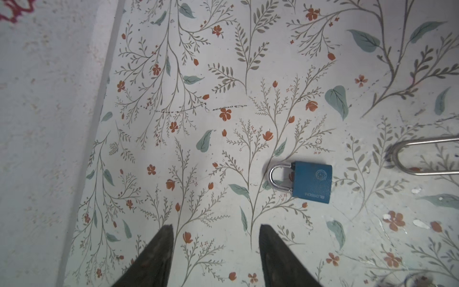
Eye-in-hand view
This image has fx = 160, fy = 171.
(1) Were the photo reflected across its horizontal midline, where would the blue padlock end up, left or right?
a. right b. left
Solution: a.
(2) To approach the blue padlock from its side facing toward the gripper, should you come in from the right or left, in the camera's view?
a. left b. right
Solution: a.
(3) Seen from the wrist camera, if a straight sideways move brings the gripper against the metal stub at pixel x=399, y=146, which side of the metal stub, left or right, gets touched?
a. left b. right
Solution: a.
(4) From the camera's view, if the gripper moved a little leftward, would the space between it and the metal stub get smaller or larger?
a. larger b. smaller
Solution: a.
